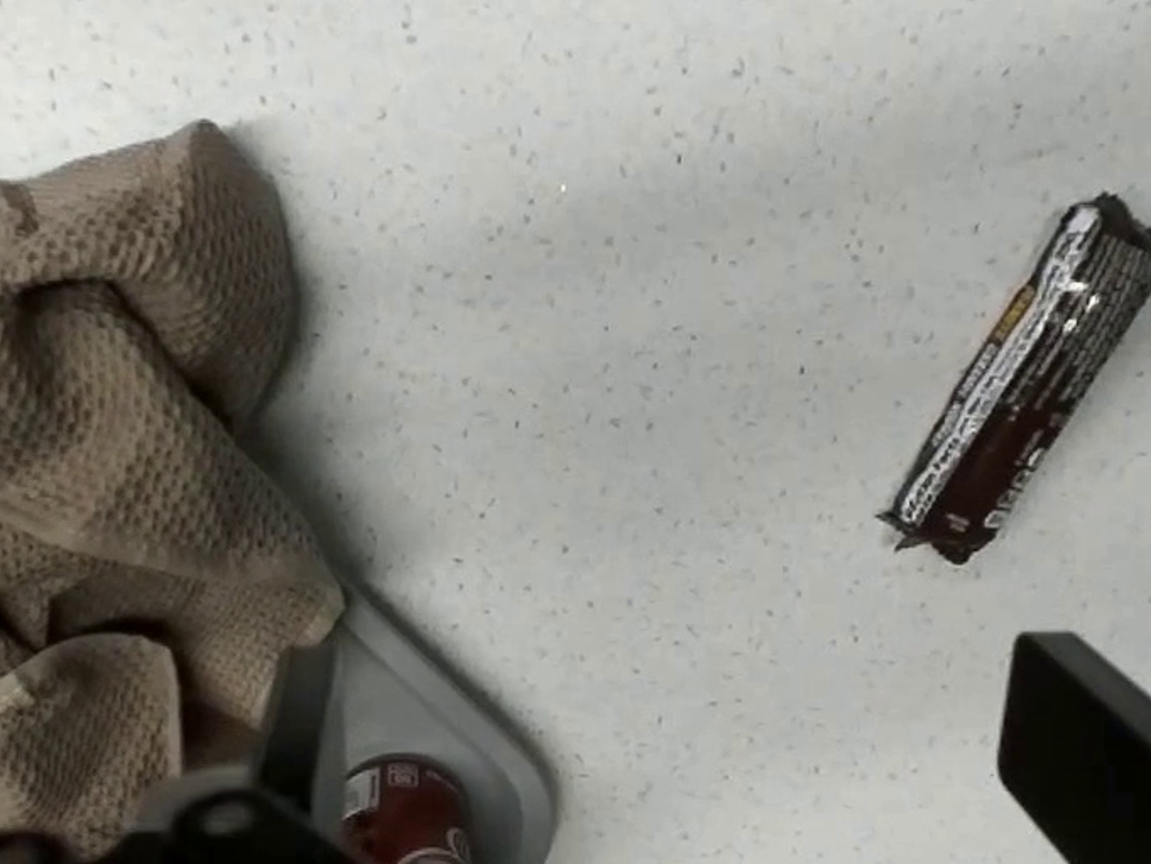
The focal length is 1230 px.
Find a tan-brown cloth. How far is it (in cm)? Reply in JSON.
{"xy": [112, 394], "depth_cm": 35.6}
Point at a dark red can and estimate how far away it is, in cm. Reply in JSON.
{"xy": [413, 820], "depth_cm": 44.8}
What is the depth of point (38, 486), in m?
0.368
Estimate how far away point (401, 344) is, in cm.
41.2
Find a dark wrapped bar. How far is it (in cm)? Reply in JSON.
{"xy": [1031, 379], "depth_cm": 39.5}
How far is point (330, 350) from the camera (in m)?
0.413
